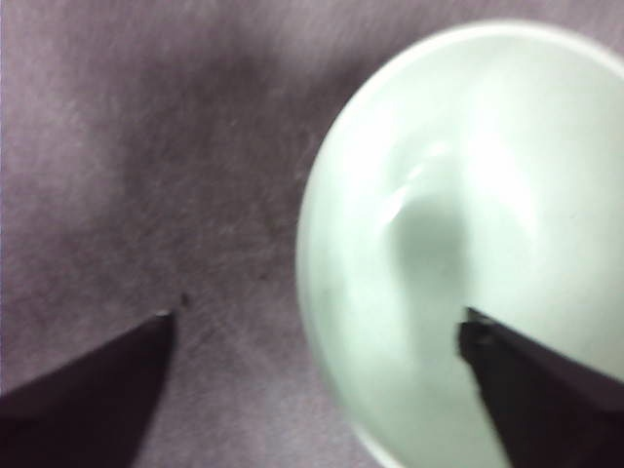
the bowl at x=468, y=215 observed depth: 0.184 metres.
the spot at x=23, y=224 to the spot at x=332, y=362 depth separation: 0.035 metres.
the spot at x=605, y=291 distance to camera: 0.167 metres.
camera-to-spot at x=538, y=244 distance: 0.181 metres.
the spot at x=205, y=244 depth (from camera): 0.166 metres.
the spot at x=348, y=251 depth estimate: 0.167 metres.
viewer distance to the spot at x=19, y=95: 0.158 metres.
